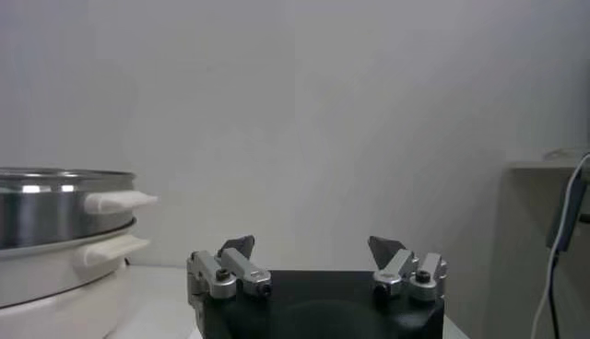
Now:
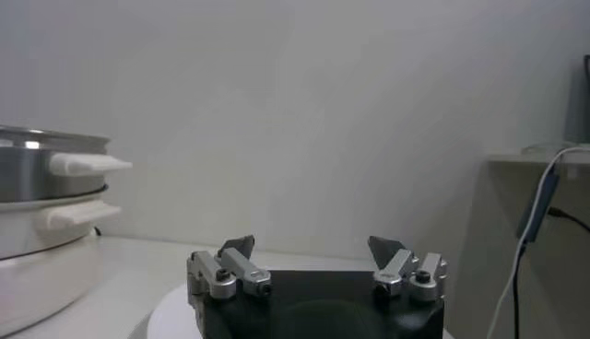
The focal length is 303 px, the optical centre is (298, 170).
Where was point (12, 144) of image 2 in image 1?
[50, 189]
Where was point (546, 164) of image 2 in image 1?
[572, 169]
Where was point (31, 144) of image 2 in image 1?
[67, 187]
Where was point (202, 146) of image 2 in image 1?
[221, 172]
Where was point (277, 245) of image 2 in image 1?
[299, 266]
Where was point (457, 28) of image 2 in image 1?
[465, 38]
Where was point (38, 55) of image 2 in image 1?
[66, 98]
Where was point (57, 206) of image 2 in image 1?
[92, 244]
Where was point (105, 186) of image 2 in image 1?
[133, 220]
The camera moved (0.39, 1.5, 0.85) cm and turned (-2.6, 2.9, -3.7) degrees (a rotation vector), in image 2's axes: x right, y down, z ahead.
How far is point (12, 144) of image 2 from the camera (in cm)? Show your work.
Same point in image 1: (50, 189)
Lens distortion: small
Corrected for the turn = (50, 189) rotated by (2.6, -2.9, 3.7) degrees = (23, 159)
Shift in y = 159 - 144 = 15 px
Pixels from centre = 159 - 170 = -11 px
Depth = (focal length · move down - pixels from centre · move ahead) / shift = (303 · 1.5 - (-11) · 0.85) / 15 = (454.5 - (-9.35)) / 15 = 463.85 / 15 = 30.9 cm
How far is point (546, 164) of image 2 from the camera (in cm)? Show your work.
Same point in image 1: (572, 169)
Lens distortion: small
Corrected for the turn = (572, 169) rotated by (2.6, -2.9, 3.7) degrees = (545, 172)
Shift in y = 172 - 164 = 8 px, too small to triangulate
Estimated depth ≈ 55.9 cm
